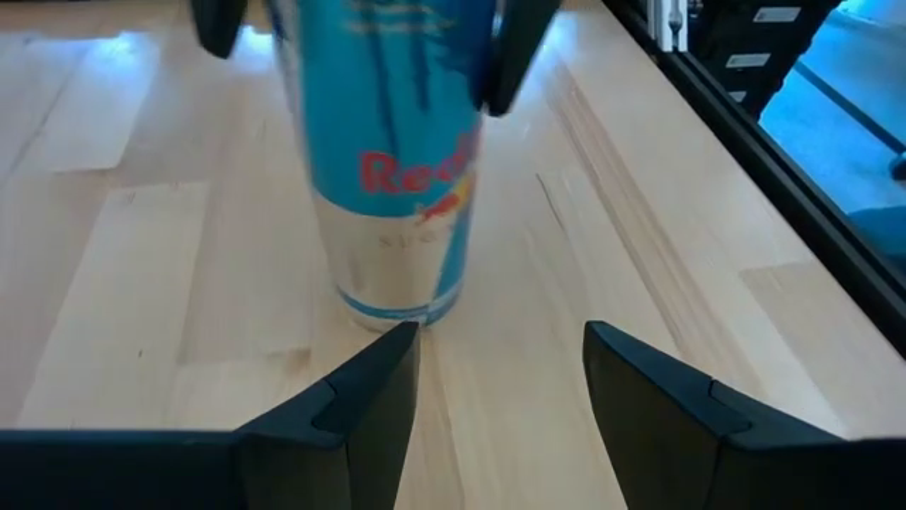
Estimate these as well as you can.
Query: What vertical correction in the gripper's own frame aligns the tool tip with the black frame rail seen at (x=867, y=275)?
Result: 21mm down
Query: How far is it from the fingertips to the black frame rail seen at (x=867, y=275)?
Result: Approx. 197mm
